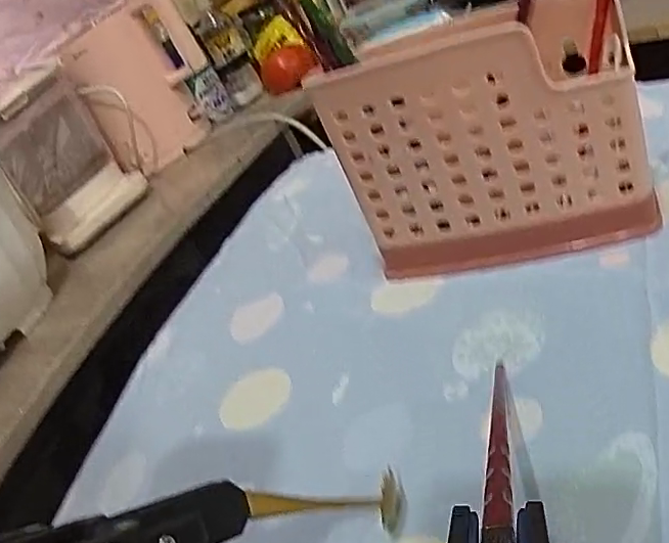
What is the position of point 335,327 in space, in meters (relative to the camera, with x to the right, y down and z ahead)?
(0.000, 0.036, 0.414)

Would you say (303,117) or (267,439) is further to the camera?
(303,117)

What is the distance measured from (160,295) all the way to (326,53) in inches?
12.67

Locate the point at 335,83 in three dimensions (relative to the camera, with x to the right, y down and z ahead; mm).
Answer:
(-4, -108, 358)

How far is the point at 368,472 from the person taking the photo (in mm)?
302

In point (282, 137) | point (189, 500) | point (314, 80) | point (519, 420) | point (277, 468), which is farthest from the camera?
point (282, 137)

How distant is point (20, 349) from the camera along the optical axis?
1.955ft

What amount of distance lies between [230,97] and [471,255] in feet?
2.59

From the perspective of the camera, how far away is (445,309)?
37.4cm

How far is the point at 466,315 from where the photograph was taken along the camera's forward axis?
14.18 inches

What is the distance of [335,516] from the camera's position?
0.950ft

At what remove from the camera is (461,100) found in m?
0.34

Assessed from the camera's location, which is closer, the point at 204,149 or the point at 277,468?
the point at 277,468

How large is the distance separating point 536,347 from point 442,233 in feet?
0.36

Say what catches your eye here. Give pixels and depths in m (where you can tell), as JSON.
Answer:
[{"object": "small gold utensil", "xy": [333, 502], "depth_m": 0.290}, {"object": "dark red chopstick", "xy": [502, 461]}, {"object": "pink perforated utensil holder", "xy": [487, 154], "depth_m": 0.357}]

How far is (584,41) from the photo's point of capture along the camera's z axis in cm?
35.1

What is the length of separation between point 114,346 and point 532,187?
401 mm

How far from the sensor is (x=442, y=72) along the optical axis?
33.1cm
